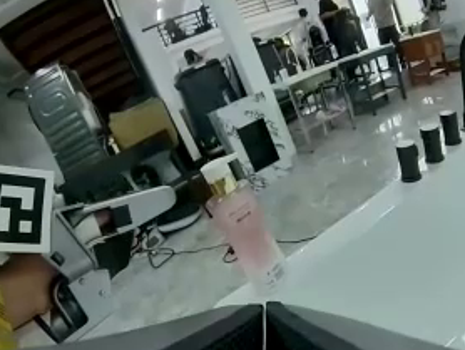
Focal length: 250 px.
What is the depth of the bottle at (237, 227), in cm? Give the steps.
Physical span ≈ 6.3 cm
Edge pixels: (223, 235), (261, 215)
Span in pixels = √((261 - 223)² + (235 - 215)²) = 43 px
Distance from the camera = focal length × physical span / span in pixels = 250 × 6.3 / 43 = 36.6 cm
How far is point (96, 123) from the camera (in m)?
2.275
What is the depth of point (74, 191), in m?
2.024
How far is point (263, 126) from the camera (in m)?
2.189
